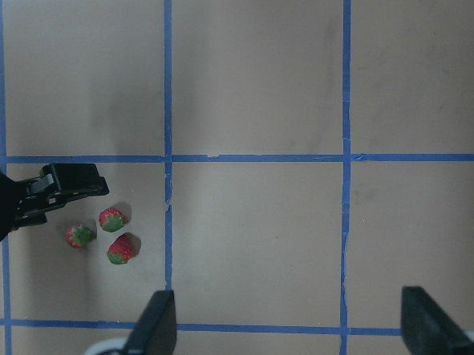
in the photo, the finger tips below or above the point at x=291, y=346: Above.
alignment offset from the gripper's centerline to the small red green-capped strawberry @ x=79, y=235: Left 256 mm / down 73 mm.
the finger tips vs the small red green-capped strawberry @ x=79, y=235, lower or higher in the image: Lower.
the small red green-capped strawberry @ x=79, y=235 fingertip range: 424 mm.
